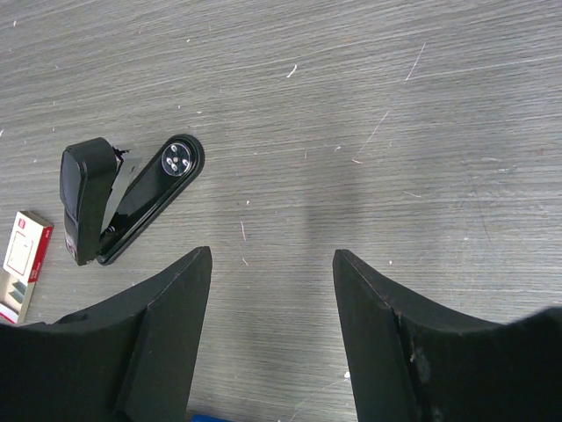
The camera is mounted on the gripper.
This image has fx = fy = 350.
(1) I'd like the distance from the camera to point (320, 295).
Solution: ~27.9 centimeters
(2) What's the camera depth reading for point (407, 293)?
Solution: ~9.3 centimeters
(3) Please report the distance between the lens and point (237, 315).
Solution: ~30.4 centimeters
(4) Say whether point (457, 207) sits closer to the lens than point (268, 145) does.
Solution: yes
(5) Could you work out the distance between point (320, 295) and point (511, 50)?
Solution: ~22.0 centimeters
